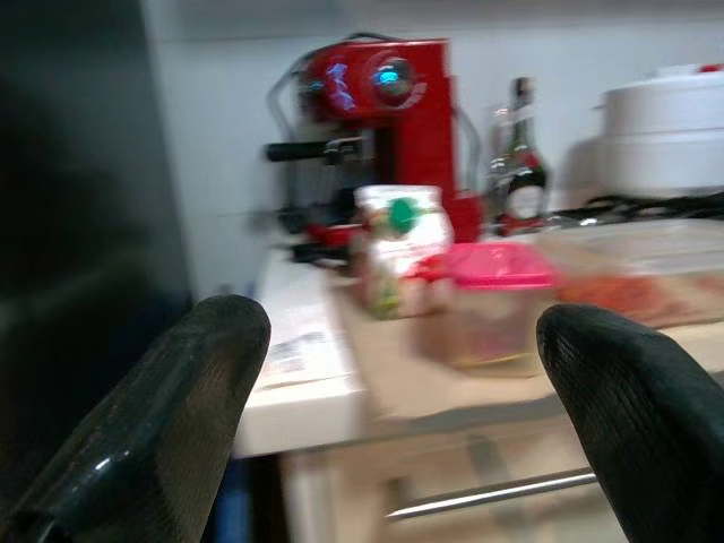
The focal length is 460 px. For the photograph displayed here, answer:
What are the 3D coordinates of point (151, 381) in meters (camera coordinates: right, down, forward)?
(-0.030, 0.015, 0.064)

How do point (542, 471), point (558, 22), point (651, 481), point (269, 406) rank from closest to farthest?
point (651, 481) → point (269, 406) → point (542, 471) → point (558, 22)

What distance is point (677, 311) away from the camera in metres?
0.362

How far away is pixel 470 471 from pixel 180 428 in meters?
0.341

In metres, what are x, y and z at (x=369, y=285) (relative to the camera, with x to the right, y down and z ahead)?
(0.002, 0.011, 0.394)

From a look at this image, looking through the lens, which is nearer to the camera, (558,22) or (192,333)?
(192,333)

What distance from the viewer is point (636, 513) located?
6.9 centimetres

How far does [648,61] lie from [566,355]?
0.993 m

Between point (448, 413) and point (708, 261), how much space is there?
24.1 cm

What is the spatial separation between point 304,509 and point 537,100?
76.9cm

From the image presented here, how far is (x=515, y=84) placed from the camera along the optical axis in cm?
75.3

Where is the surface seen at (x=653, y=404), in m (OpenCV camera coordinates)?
(0.040, 0.019, 0.065)

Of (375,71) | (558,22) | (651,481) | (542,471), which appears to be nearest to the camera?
(651,481)

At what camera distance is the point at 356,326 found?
14.32 inches

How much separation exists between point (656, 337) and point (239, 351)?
0.070 metres

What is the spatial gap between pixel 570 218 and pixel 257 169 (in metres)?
0.541

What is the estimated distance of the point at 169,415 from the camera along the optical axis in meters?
0.060

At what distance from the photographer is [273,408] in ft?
0.979

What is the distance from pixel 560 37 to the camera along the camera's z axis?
813 millimetres

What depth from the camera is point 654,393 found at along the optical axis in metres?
0.065

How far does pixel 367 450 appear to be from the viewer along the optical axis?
1.106 ft

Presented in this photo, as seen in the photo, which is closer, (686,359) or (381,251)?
(686,359)

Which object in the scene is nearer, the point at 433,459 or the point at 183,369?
the point at 183,369
